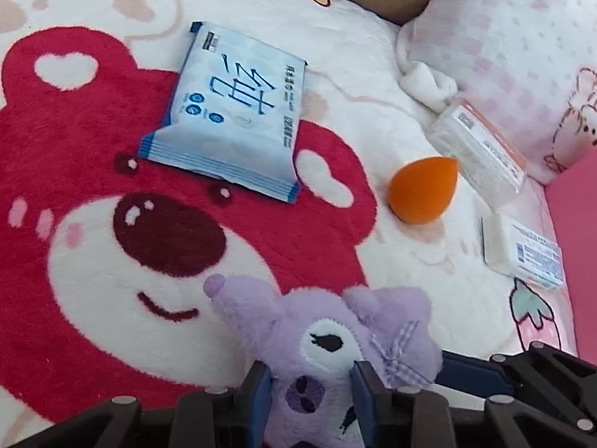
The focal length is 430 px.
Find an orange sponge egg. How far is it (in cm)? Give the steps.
Location: (421, 190)
Endpoints: (389, 185), (454, 193)
Apparent size = √((454 - 389)² + (193 - 185)²) = 65 px
Actual size ≈ 4.2 cm
Distance from the camera = focal length · actual size / apparent size = 430 · 4.2 / 65 = 27.8 cm
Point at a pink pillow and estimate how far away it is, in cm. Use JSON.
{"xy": [570, 33], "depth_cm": 30.9}
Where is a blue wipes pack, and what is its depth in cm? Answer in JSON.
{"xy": [231, 123], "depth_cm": 20.2}
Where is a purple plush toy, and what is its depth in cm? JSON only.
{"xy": [311, 334], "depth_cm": 15.6}
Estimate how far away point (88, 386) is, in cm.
14.4
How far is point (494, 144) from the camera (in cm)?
31.6
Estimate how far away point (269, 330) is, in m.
0.150
